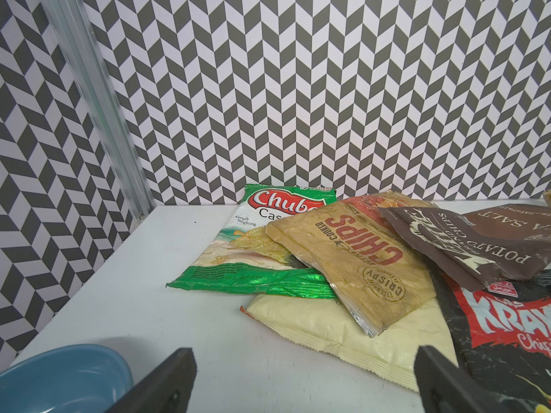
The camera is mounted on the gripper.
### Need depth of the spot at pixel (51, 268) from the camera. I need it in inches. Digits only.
13.7

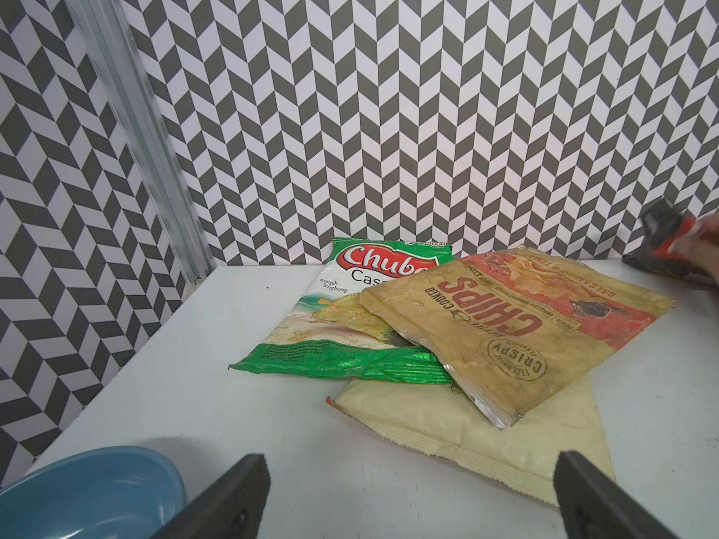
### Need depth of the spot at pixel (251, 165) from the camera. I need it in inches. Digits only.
17.9

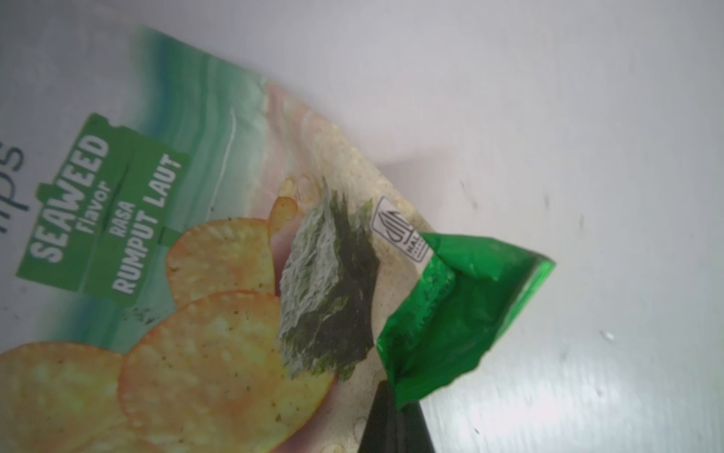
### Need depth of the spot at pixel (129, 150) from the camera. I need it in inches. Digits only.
3.7

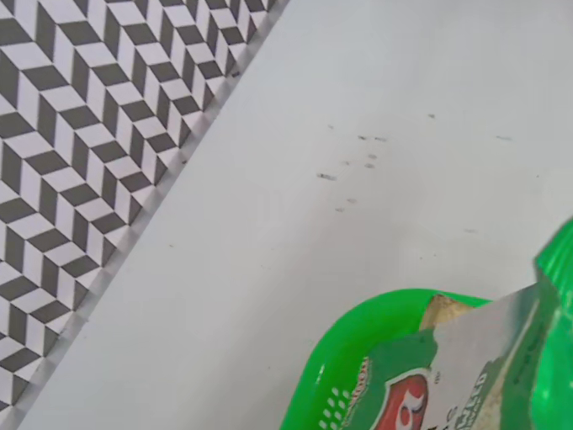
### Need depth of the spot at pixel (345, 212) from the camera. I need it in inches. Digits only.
21.0

